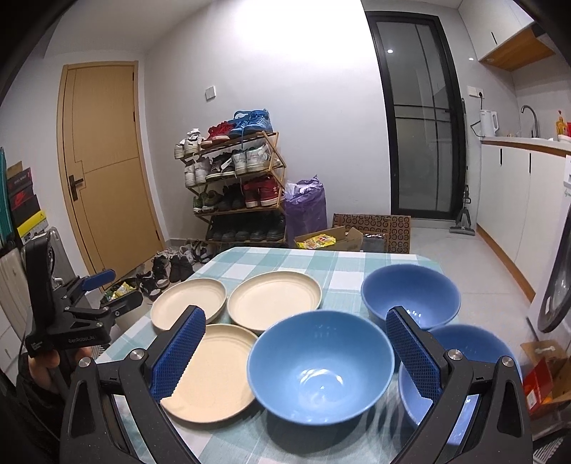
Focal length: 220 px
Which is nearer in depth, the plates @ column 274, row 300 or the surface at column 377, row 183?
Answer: The plates @ column 274, row 300.
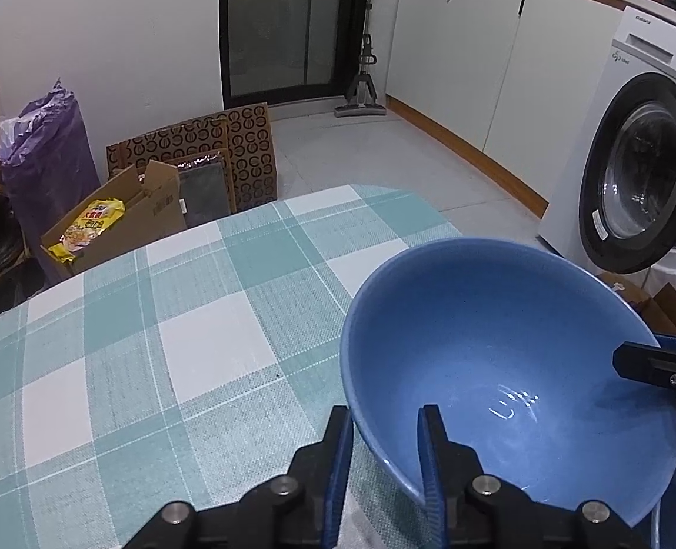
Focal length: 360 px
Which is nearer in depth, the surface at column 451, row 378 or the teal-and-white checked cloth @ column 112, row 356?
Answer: The surface at column 451, row 378.
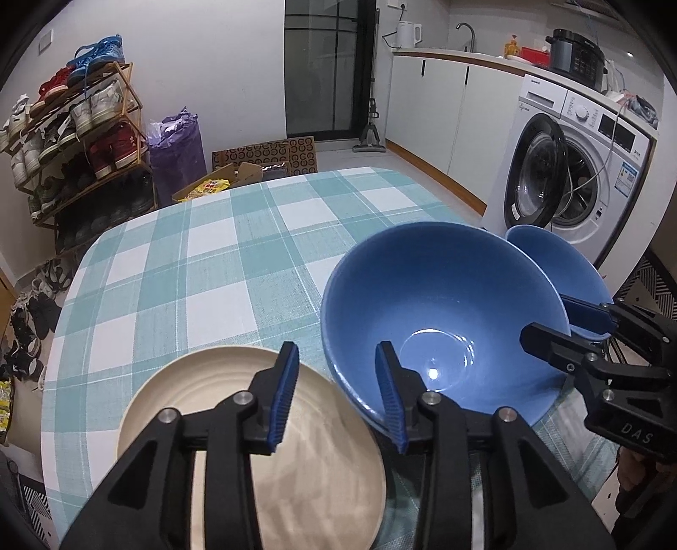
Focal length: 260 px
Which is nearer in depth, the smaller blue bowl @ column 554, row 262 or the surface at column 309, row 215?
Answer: The smaller blue bowl @ column 554, row 262.
